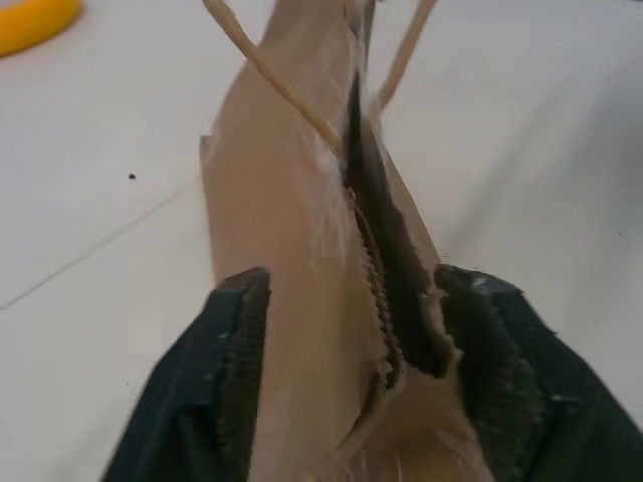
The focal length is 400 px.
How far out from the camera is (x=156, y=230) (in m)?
0.244

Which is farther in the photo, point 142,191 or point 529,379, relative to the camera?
point 142,191

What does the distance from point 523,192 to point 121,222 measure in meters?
0.259

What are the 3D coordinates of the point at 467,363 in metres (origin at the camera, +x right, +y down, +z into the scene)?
(0.030, 0.024, 0.080)

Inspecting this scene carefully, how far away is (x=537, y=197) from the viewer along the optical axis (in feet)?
0.829

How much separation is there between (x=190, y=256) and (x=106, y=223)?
66mm

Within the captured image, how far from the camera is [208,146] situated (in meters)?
0.288

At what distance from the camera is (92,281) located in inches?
8.73

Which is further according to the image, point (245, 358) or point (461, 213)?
point (461, 213)

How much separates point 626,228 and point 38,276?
345mm

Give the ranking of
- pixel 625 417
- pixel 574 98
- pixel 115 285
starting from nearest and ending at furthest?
pixel 625 417 < pixel 115 285 < pixel 574 98

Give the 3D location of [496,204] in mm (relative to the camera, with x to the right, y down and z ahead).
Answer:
(111, -25, 250)

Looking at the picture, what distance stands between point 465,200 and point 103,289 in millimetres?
221

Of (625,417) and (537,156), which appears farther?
(537,156)

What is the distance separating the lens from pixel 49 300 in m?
0.214

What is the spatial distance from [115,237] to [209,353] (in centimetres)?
20.7

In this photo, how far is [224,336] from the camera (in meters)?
0.070

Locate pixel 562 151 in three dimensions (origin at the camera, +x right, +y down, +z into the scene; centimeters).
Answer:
(17.2, -6.7, 28.1)

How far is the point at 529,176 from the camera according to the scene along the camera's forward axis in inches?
10.43

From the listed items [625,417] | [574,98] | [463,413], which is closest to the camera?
[625,417]

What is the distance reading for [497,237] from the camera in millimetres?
233

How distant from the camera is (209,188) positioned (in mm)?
263

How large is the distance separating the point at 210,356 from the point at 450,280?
52 mm
